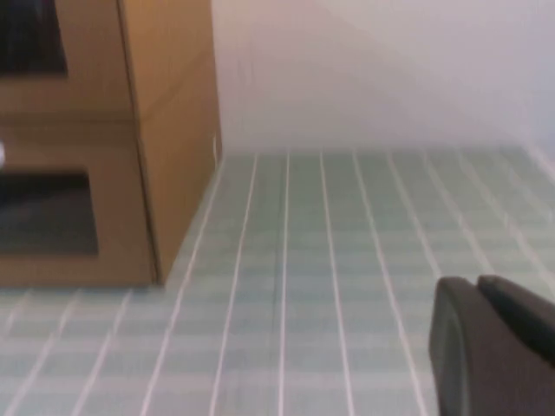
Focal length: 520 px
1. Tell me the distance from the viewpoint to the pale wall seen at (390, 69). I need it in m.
The pale wall seen at (390, 69) sits about 0.735 m away.
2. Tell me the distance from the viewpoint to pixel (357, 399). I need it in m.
Pixel (357, 399) sits about 0.363 m away.
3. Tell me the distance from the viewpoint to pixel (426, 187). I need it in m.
Pixel (426, 187) sits about 0.668 m away.
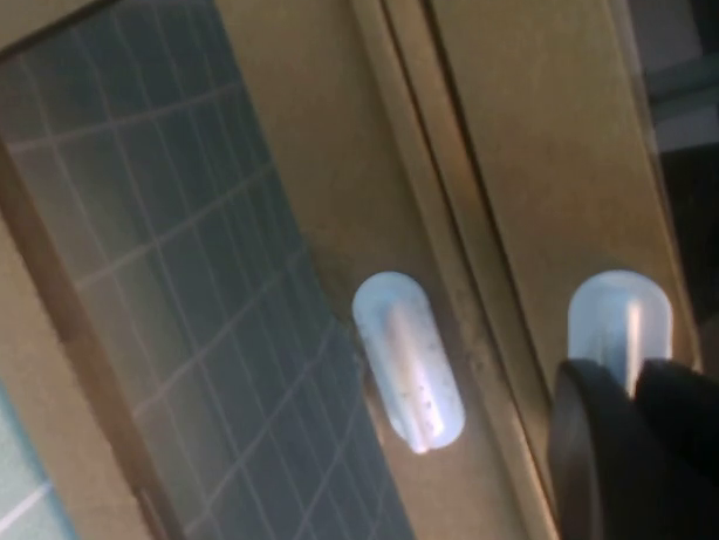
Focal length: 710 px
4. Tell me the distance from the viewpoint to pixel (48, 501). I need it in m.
Pixel (48, 501) sits about 0.209 m away.
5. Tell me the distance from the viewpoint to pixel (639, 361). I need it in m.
Pixel (639, 361) sits about 0.116 m away.
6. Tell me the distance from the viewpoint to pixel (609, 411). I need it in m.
Pixel (609, 411) sits about 0.093 m away.
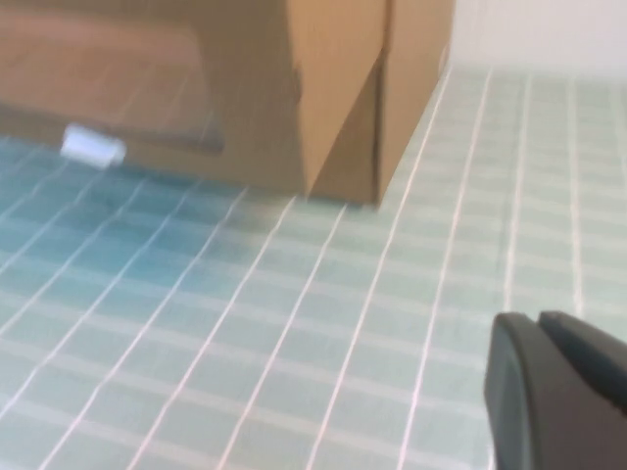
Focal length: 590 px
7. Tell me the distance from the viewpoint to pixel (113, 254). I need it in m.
Pixel (113, 254) sits about 0.486 m away.
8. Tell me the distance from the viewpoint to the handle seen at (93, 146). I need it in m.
The handle seen at (93, 146) sits about 0.343 m away.
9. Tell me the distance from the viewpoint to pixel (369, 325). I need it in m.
Pixel (369, 325) sits about 0.413 m away.
